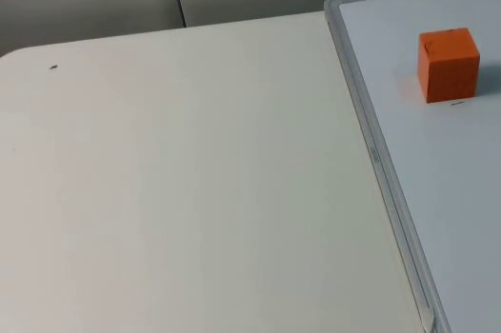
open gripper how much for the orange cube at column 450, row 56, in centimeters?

6.0 cm

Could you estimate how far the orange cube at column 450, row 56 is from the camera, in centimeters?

56.5 cm

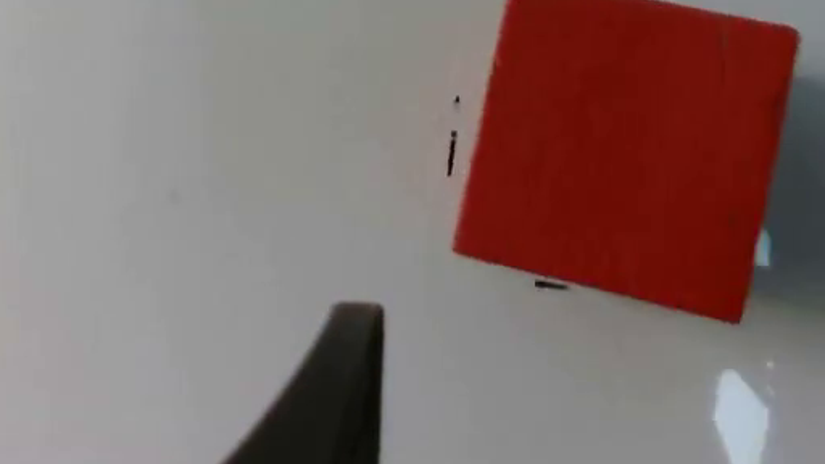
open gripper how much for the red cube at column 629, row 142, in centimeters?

4.7 cm

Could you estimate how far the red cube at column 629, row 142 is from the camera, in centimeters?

16.2 cm

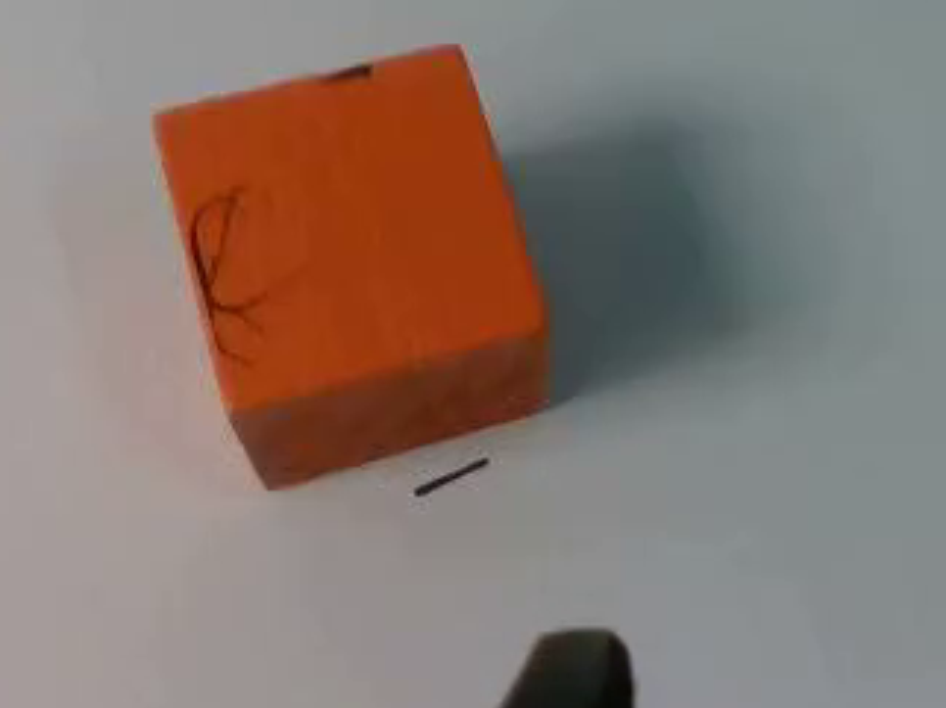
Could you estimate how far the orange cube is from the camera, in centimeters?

27.6 cm

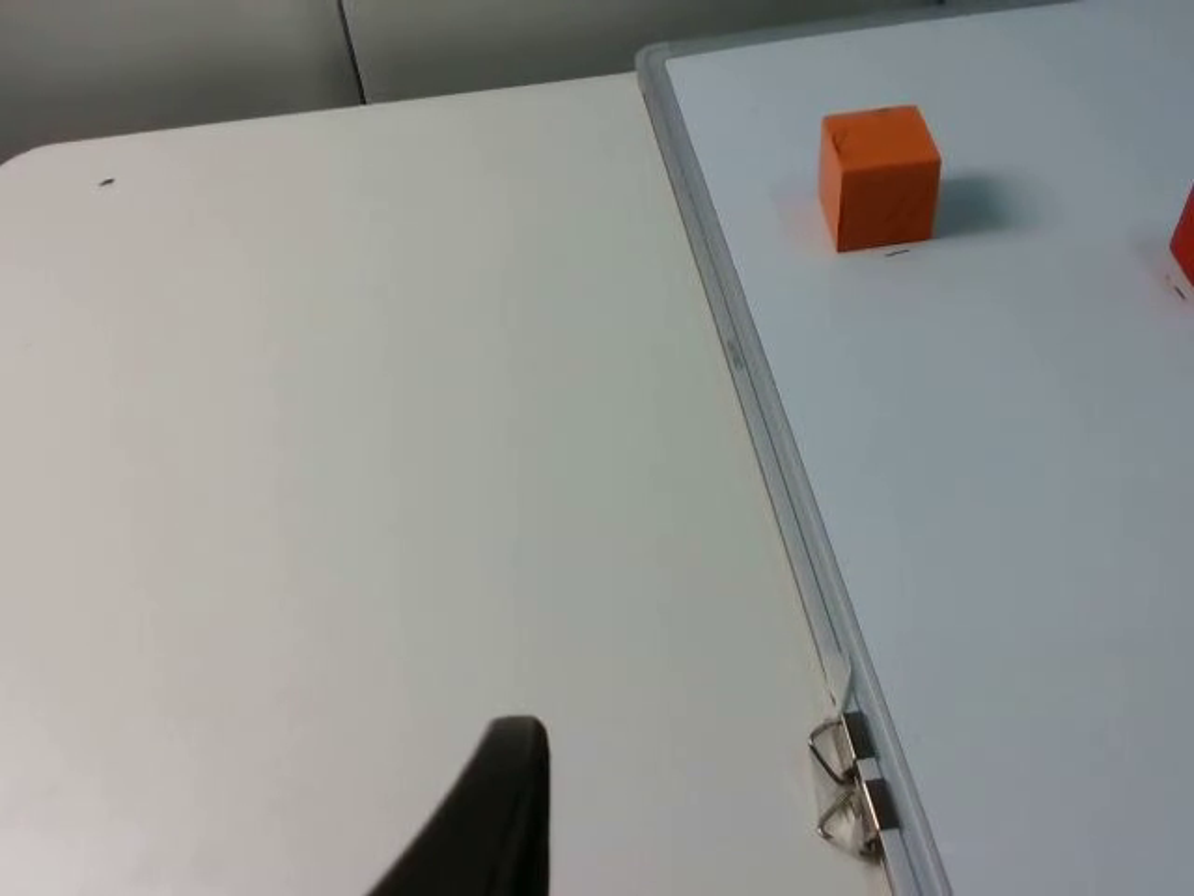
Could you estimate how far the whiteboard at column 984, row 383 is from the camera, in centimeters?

53.5 cm

